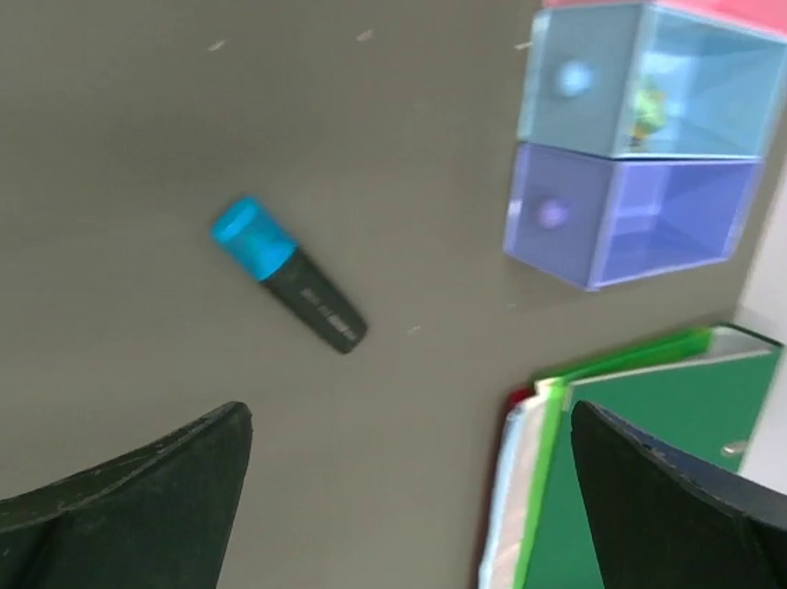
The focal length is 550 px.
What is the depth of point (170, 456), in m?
0.103
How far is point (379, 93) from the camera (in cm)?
28.3
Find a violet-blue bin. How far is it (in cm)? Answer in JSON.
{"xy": [578, 183], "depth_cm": 31.8}
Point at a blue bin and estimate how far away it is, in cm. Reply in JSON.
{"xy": [592, 121], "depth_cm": 30.2}
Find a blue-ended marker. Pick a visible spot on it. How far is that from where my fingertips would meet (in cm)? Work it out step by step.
Where the fingertips would meet: pixel (409, 416), depth ≈ 14.9 cm
Blue-ended marker: pixel (291, 278), depth ≈ 27.5 cm
Ahead = object depth − fingertip depth = 27.5 − 14.9 = 12.6 cm
Right of the fingertips ≈ -6.3 cm
Down from the fingertips ≈ -5.2 cm
Total distance = √(ahead² + right² + down²) = √(12.6² + (-6.3)² + (-5.2)²) = 15.0 cm
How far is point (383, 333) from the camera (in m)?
0.344
